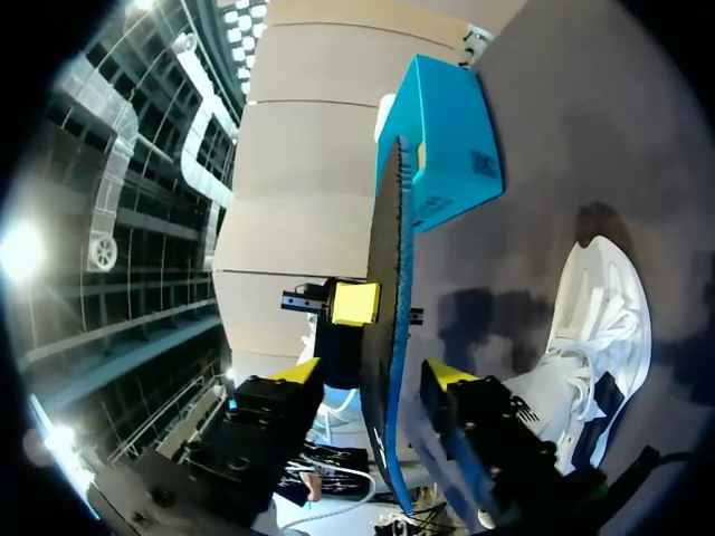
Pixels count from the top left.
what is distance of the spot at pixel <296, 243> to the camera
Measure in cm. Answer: 158.2
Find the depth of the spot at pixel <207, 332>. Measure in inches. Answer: 244.1
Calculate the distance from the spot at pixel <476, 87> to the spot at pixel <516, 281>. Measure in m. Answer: 0.382
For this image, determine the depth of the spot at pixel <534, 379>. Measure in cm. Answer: 11.3
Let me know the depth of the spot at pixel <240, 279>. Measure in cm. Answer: 147.1
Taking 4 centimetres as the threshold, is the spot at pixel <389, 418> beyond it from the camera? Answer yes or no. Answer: yes
